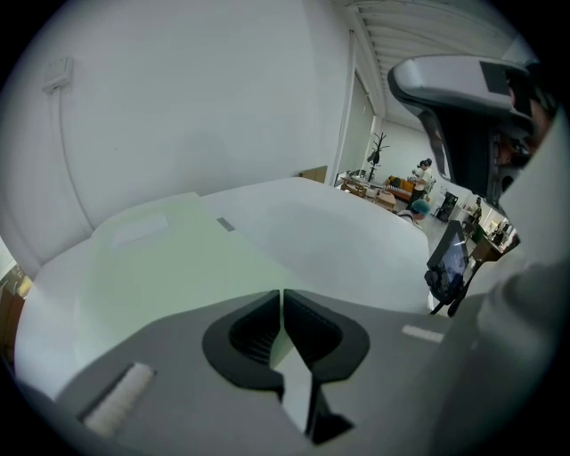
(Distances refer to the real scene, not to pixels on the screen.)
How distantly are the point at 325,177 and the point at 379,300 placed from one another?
4.769 ft

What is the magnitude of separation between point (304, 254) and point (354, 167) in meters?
3.512

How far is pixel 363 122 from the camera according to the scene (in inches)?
91.36

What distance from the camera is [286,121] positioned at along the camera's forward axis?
24.74 inches

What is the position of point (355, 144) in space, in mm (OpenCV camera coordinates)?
(1544, -1717, 2352)

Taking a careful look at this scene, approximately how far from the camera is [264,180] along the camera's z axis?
702 millimetres

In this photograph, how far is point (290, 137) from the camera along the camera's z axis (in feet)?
2.336

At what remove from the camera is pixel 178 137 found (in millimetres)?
322

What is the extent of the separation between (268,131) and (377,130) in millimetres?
4868

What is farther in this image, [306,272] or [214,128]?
[214,128]

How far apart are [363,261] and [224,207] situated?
372 mm

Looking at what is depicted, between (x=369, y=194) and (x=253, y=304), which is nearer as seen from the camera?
(x=253, y=304)

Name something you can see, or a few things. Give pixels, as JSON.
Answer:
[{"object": "folder", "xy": [169, 259]}]

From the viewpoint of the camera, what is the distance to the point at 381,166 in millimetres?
3445

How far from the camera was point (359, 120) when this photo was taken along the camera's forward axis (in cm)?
203.6

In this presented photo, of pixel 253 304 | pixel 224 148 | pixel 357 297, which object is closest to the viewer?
pixel 253 304

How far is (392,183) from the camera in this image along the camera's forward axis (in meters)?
3.349

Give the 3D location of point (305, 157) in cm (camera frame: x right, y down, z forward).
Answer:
(17.6, -51.5, 92.3)
